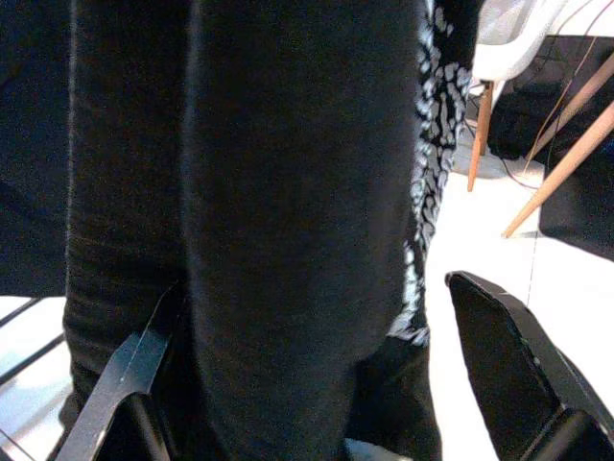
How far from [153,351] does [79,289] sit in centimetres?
4.4

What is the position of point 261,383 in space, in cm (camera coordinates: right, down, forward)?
(-0.9, 2.8, 7.0)

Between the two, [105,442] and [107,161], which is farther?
[107,161]

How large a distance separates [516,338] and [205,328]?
2.40 inches

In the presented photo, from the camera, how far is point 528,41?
3.087 feet

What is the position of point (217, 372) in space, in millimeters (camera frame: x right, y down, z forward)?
(-17, 26, 71)

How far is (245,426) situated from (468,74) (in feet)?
0.56

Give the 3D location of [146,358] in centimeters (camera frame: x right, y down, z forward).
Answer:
(-3.0, 2.4, 7.2)

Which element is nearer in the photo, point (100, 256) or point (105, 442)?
point (105, 442)

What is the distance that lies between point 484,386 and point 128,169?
3.55 inches

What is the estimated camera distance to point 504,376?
0.08m

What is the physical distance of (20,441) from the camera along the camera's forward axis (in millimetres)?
761

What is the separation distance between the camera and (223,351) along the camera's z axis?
0.231 feet

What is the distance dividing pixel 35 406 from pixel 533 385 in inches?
40.05

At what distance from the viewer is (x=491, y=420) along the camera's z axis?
0.08 m

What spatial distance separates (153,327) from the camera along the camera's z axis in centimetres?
7.8

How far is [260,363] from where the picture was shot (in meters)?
0.07

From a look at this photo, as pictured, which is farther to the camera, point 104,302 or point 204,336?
point 104,302

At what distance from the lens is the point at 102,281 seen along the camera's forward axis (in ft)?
0.32

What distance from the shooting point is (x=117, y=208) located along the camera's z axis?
0.291 feet
